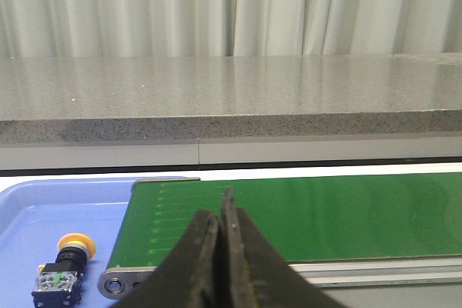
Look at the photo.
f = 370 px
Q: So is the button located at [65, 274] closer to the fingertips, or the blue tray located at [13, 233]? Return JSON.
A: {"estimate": "button"}
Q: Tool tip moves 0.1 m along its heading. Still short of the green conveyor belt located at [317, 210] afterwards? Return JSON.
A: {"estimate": true}
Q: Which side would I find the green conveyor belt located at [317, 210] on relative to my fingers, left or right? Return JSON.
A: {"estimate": "right"}
